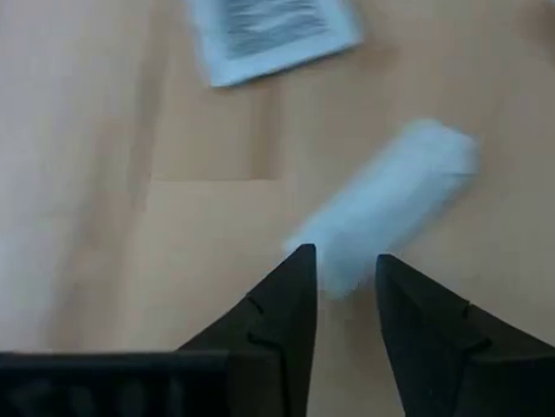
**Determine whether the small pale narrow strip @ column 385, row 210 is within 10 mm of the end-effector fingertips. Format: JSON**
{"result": false}

